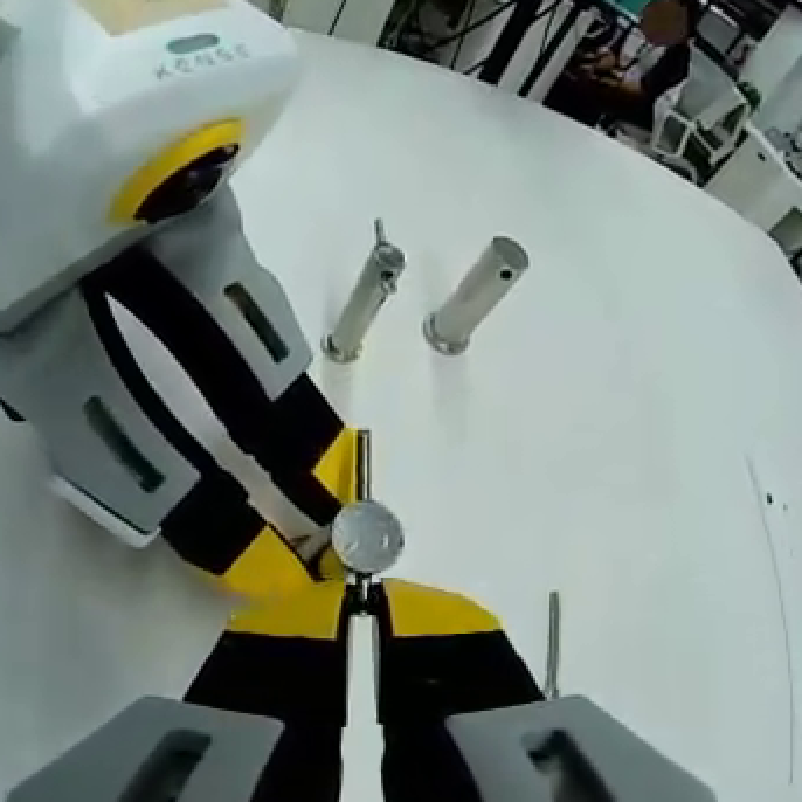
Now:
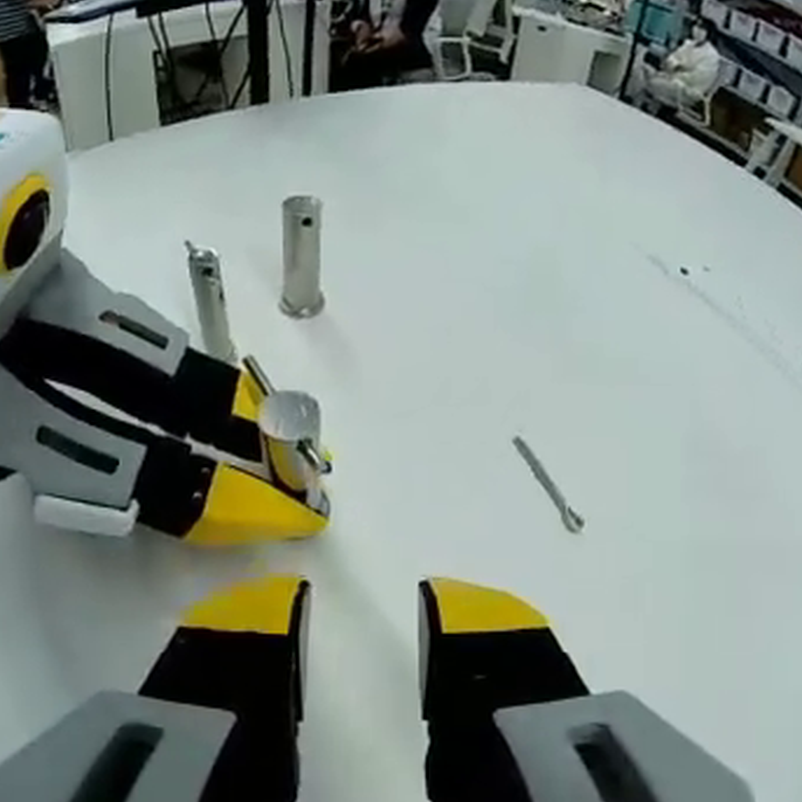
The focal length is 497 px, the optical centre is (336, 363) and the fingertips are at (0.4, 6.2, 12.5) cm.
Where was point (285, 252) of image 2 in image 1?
[464, 281]
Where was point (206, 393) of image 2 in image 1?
[298, 431]
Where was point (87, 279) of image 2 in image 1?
[236, 234]
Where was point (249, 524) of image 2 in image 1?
[260, 598]
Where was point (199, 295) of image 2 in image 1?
[360, 287]
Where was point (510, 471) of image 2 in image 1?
[534, 617]
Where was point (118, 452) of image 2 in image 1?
[167, 468]
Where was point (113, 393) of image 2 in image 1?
[200, 377]
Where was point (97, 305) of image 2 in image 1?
[230, 270]
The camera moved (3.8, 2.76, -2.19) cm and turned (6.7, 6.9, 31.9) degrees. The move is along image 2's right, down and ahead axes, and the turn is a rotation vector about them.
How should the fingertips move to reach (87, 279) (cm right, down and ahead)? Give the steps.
In image 1: (236, 234)
Lens distortion: too large to triangulate
Depth by eye ≈ 16.0 cm
Right of the camera ≈ -8.9 cm
Down from the camera ≈ -3.0 cm
From the fingertips = (right, down, depth) - fingertips = (-8.9, -3.0, 16.0) - (0.4, 6.2, 12.5) = (-9.3, -9.2, 3.5) cm
If I closed now, would that point be between the fingertips? no
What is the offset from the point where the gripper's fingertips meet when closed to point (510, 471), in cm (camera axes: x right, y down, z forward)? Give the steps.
In image 1: (534, 617)
Lens distortion: too large to triangulate
Depth by eye ≈ 20.7 cm
Right of the camera ≈ 7.7 cm
Down from the camera ≈ 4.8 cm
From the fingertips = (right, down, depth) - fingertips = (7.7, 4.8, 20.7) - (0.4, 6.2, 12.5) = (7.3, -1.4, 8.2) cm
If I closed now, would that point be between the fingertips? no
